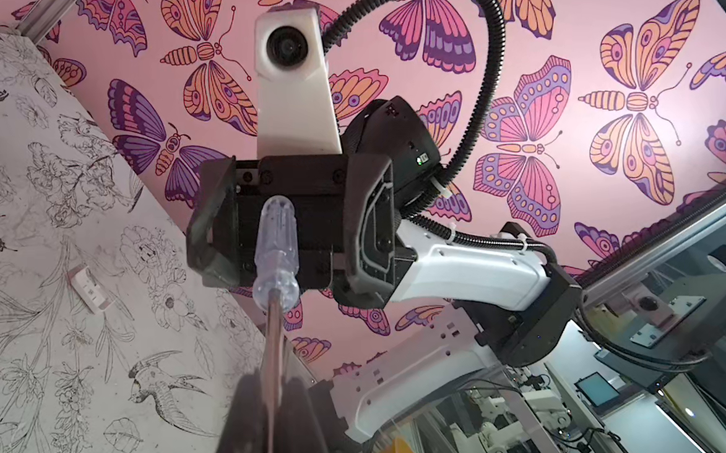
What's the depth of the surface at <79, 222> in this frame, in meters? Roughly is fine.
The camera is 0.52 m from the surface at <79, 222>.
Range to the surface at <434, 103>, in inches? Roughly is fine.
About 31 in from the camera.
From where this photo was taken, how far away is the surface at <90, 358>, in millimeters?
The camera is 431 mm from the surface at <90, 358>.
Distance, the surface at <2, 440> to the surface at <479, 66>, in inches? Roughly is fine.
Straight line: 31 in.
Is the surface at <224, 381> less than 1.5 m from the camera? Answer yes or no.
yes
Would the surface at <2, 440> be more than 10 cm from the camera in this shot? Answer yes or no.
yes
